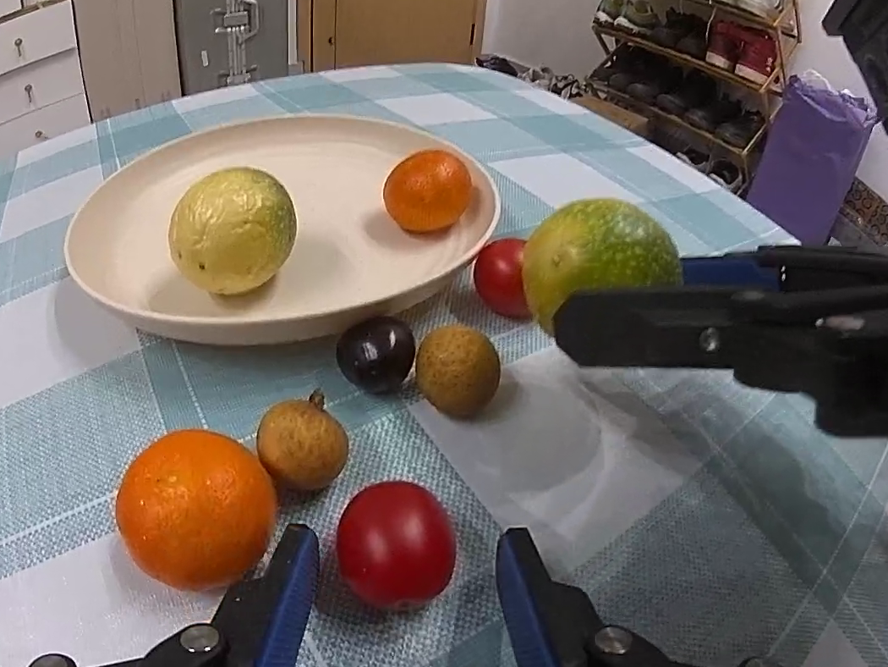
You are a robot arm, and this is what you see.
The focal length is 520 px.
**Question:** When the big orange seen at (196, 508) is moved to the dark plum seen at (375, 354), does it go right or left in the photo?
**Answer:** right

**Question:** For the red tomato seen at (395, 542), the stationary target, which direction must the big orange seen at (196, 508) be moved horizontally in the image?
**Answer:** right

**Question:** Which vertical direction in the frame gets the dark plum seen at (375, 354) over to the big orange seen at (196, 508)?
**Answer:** down

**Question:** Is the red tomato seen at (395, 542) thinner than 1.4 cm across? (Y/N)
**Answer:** N.

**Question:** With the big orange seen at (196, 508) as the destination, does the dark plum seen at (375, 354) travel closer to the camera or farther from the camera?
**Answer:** closer

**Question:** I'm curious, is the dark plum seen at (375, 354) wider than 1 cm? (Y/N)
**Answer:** Y.

